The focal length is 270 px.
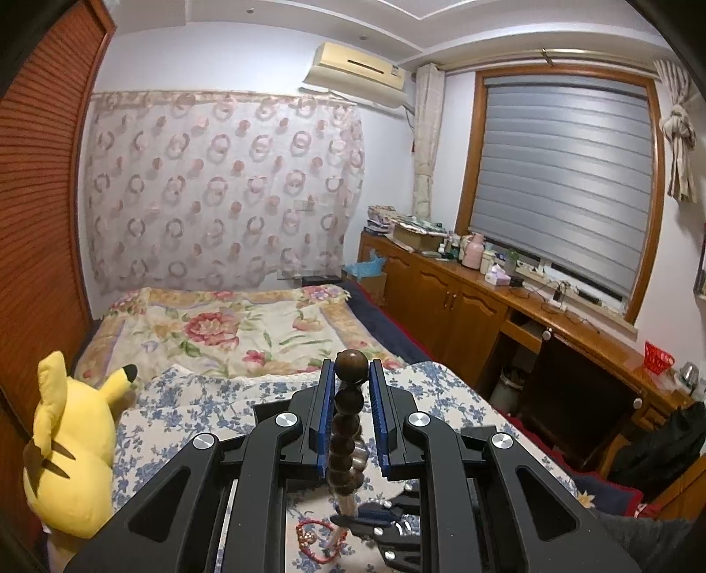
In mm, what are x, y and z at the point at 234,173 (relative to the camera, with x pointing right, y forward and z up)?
(-877, 1715, 937)

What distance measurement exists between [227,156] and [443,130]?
178.8cm

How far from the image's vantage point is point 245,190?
1813 mm

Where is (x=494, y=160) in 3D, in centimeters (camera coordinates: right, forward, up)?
(108.8, 167.1, 107.2)

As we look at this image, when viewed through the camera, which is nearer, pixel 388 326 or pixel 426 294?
pixel 388 326

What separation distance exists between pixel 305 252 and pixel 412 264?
91.4 cm

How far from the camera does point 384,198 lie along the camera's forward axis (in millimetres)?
2407

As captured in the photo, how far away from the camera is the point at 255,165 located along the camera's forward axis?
5.793 feet

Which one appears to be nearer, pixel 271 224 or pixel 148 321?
pixel 148 321

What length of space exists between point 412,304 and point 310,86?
1.931 m

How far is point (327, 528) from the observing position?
24.4cm

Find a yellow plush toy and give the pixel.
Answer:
(71, 440)

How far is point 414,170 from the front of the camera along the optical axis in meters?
2.144

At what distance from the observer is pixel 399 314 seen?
205.4cm

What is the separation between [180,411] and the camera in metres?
0.360

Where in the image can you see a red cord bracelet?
(316, 540)

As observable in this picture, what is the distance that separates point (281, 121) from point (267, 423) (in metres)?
2.206

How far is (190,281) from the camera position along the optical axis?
6.125 feet

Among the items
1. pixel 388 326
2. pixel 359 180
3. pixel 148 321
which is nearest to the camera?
pixel 148 321
